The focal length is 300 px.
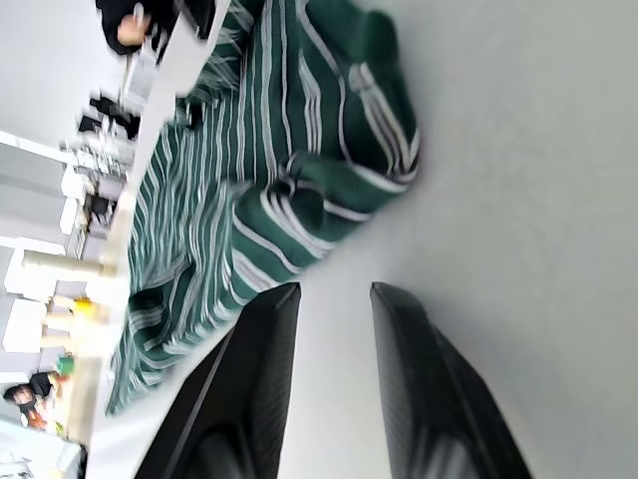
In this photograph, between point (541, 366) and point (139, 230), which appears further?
point (139, 230)

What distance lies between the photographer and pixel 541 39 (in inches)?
3.47

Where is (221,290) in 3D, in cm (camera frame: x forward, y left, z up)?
(16.8, 5.8, -1.7)

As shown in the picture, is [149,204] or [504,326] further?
[149,204]

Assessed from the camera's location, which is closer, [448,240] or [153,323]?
[448,240]

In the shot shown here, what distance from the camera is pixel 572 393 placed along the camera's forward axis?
6.9cm

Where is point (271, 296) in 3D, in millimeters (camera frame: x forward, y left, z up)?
(81, 15, -10)

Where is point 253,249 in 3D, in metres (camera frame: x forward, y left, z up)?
(0.126, 0.030, 0.005)

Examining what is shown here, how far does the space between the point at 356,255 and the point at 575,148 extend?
0.232 feet

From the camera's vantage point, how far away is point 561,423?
0.069m

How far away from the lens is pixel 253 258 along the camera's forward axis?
12.7 cm

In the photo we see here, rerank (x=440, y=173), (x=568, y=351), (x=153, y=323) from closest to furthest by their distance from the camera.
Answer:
(x=568, y=351), (x=440, y=173), (x=153, y=323)

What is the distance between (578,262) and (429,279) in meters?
0.036

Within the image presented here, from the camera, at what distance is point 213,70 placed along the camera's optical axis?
25.1cm

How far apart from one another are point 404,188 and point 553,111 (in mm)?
44

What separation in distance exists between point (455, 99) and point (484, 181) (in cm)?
3.1

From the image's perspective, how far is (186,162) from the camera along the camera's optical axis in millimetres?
308

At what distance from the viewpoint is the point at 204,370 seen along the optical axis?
6.4 centimetres

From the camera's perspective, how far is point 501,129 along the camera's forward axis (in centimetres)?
8.9

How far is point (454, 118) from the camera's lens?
0.097m

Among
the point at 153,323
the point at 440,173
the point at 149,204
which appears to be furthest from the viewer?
the point at 149,204

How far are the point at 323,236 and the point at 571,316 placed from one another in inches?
2.92

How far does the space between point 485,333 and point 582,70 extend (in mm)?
76
